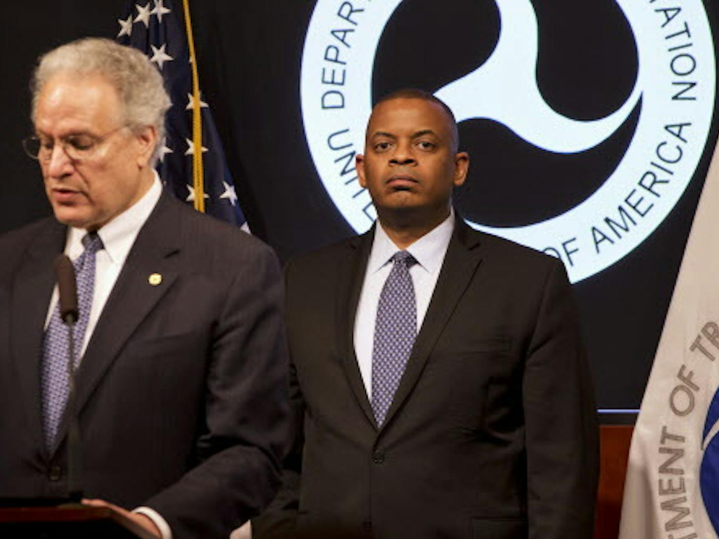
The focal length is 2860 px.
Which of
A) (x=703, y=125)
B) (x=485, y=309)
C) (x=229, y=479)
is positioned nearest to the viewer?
(x=229, y=479)

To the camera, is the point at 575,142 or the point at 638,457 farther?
the point at 575,142

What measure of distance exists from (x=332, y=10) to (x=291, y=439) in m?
4.74

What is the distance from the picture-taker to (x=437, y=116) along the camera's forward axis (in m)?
7.51

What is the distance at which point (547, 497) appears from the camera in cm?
685

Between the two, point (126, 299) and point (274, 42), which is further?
point (274, 42)

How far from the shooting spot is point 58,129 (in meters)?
5.07

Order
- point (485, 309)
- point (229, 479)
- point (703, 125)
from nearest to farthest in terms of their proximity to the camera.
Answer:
point (229, 479)
point (485, 309)
point (703, 125)

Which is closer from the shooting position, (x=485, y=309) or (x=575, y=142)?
(x=485, y=309)

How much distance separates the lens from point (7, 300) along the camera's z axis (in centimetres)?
521

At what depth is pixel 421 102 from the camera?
7.53 metres

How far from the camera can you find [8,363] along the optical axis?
16.6ft

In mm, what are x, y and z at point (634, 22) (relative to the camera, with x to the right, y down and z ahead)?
(915, -822, 9523)

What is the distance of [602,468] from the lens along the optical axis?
28.6ft

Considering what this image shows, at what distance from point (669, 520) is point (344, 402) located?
1315 millimetres

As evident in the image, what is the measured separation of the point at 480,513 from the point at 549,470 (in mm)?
212

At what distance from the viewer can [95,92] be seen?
16.7ft

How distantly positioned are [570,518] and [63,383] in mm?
2155

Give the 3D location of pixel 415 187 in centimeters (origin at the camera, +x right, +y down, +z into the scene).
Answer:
(14, -21, 729)

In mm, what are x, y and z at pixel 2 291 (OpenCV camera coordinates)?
(-656, 40, 5255)

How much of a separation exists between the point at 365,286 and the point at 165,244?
2.17 metres

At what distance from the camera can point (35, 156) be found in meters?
5.35

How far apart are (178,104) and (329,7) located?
2.14 feet
